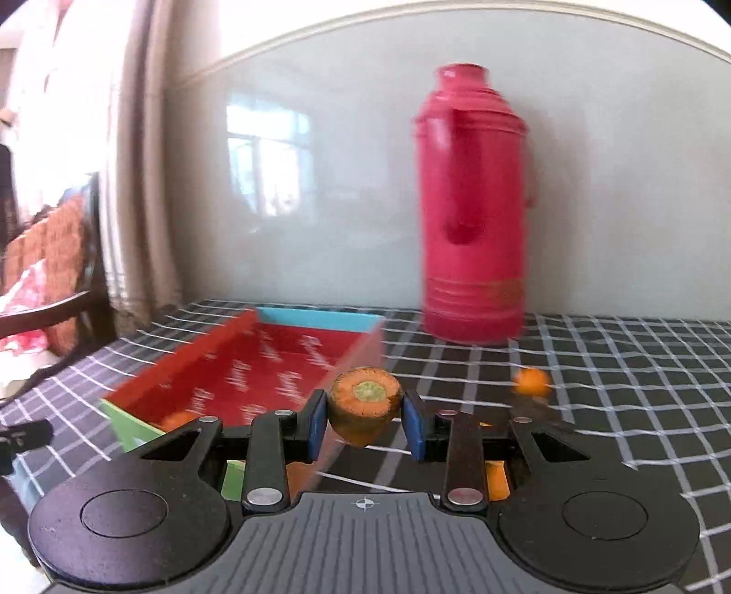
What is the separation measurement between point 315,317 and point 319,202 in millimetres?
291

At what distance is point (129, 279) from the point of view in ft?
2.061

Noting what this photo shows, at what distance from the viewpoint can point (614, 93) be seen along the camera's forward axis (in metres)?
0.352

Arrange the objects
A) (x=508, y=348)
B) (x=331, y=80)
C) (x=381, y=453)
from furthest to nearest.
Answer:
(x=331, y=80) → (x=508, y=348) → (x=381, y=453)

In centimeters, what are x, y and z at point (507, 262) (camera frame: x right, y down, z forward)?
(17.7, -6.5, 39.0)

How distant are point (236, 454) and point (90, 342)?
922 millimetres

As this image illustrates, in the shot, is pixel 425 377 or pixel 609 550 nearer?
pixel 609 550

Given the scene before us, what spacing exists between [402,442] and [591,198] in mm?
470

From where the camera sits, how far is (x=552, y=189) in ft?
1.481

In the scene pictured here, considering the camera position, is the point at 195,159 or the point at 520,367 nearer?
the point at 520,367

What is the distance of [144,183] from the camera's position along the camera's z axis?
0.609 m

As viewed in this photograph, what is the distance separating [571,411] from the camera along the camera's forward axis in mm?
261

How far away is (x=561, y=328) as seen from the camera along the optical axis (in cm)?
42.9

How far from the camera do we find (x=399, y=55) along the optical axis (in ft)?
1.516

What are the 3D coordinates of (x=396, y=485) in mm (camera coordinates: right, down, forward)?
(23, 116, 213)

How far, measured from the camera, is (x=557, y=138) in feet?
1.383

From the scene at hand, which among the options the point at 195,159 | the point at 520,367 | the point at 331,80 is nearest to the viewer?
the point at 520,367

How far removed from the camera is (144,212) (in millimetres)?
629

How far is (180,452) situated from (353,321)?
1.005 feet

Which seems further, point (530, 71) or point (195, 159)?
point (195, 159)

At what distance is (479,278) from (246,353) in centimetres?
29.9

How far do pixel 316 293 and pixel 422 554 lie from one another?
0.625m

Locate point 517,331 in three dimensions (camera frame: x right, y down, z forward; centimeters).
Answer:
(20.8, 2.1, 42.4)
